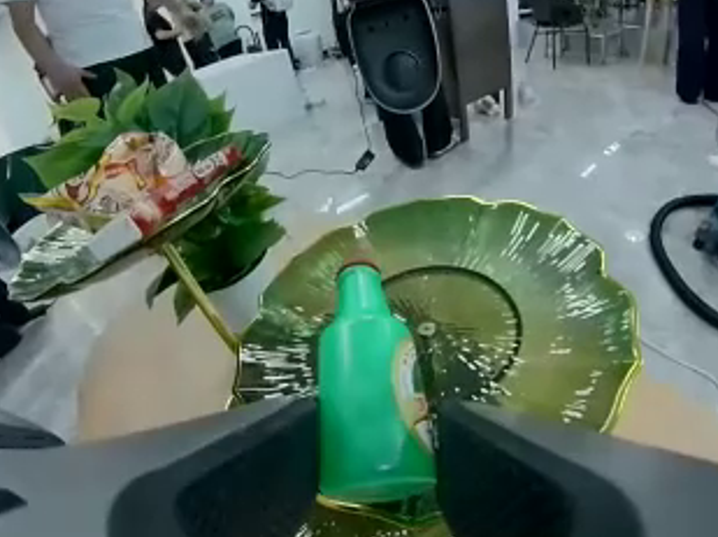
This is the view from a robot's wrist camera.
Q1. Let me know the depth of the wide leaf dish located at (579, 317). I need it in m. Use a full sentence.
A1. The distance between the lens and the wide leaf dish located at (579, 317) is 0.159 metres.

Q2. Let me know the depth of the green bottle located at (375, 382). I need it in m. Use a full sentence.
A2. The distance between the lens and the green bottle located at (375, 382) is 0.109 metres.

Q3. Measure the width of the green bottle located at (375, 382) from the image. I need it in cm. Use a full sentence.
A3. Edge to edge, the green bottle located at (375, 382) spans 3.4 centimetres.

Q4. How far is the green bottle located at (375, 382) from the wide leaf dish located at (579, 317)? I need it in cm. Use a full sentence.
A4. A string stretched from the green bottle located at (375, 382) to the wide leaf dish located at (579, 317) would measure 11.4 centimetres.

